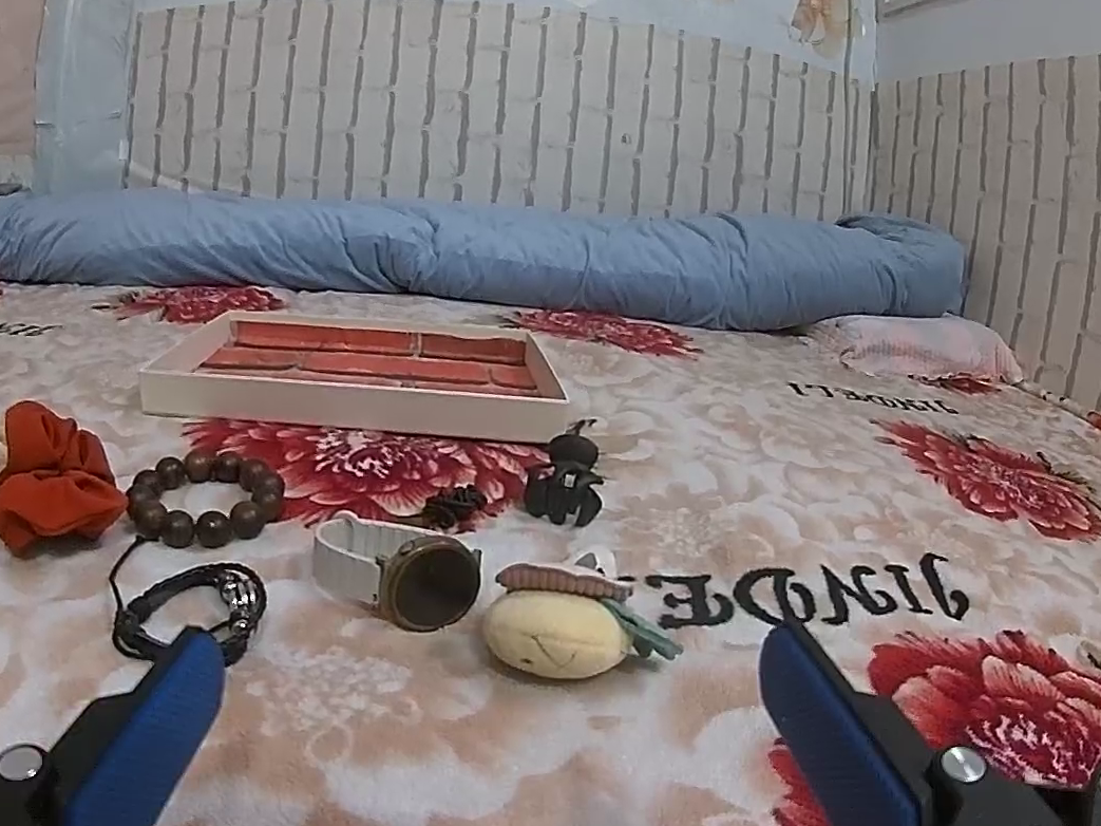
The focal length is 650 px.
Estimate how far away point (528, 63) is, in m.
1.27
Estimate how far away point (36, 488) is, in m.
0.25
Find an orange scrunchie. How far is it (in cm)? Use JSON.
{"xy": [55, 488], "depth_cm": 26.1}
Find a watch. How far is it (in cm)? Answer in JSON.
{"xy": [419, 579], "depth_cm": 26.7}
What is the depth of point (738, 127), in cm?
132.9
